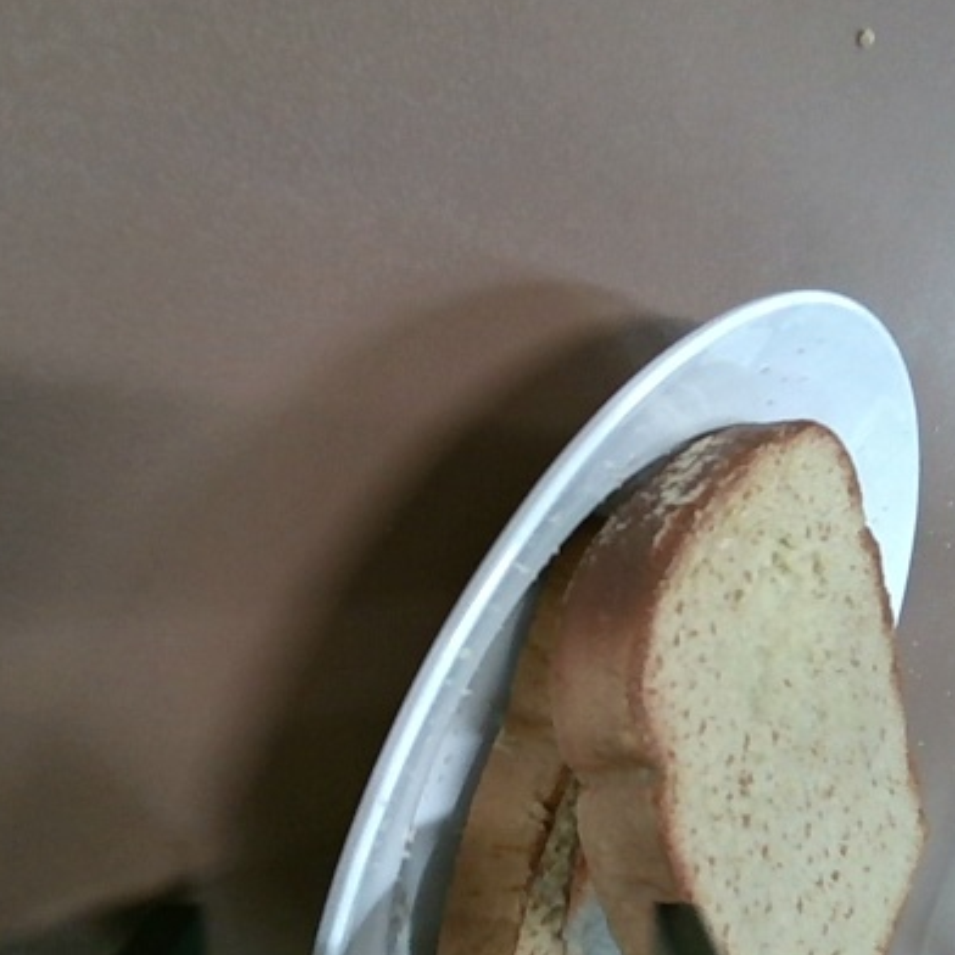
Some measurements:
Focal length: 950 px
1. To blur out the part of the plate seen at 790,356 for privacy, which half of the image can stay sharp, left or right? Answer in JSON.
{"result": "left"}
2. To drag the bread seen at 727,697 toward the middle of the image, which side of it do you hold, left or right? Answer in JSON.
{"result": "left"}
